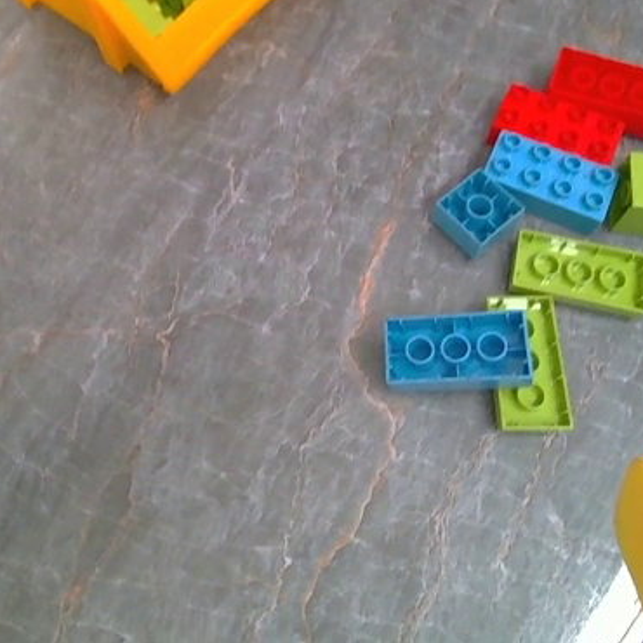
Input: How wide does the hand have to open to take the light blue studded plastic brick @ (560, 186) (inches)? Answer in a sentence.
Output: The light blue studded plastic brick @ (560, 186) is roughly 1.4 in across.
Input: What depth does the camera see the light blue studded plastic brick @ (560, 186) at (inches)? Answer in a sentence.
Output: The light blue studded plastic brick @ (560, 186) appears at a camera distance of 13.8 in.
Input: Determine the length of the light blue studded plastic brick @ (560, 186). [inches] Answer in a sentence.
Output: Measured end to end, the light blue studded plastic brick @ (560, 186) is approximately 2.5 in.
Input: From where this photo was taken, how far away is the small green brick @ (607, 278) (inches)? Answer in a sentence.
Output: From the lens, the small green brick @ (607, 278) is about 13.4 in away.
